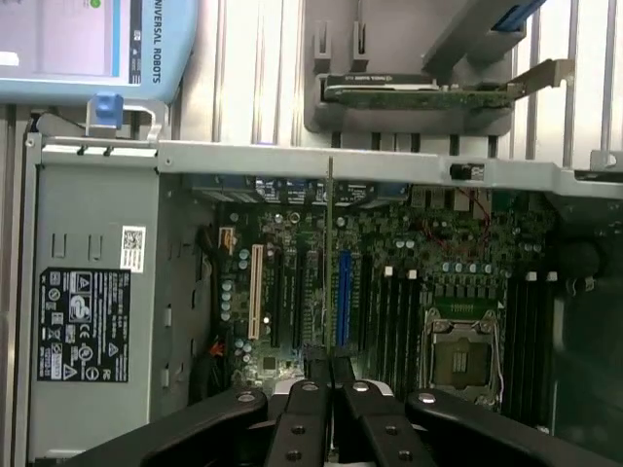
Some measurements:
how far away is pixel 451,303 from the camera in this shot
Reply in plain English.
From where the picture was taken, pixel 451,303 is about 36.8 centimeters away.
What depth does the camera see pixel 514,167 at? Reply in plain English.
Measured from the camera, pixel 514,167 is 21.7 centimeters away.
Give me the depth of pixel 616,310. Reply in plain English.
The distance from the camera to pixel 616,310 is 30.0 centimeters.
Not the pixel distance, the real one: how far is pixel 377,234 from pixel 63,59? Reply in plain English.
The real-world distance between pixel 377,234 and pixel 63,59 is approximately 32.9 centimeters.
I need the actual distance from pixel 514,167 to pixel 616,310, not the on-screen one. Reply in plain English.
The estimated distance from pixel 616,310 to pixel 514,167 is 18.0 centimeters.
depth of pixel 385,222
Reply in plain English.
Pixel 385,222 has a depth from the camera of 36.6 centimeters.
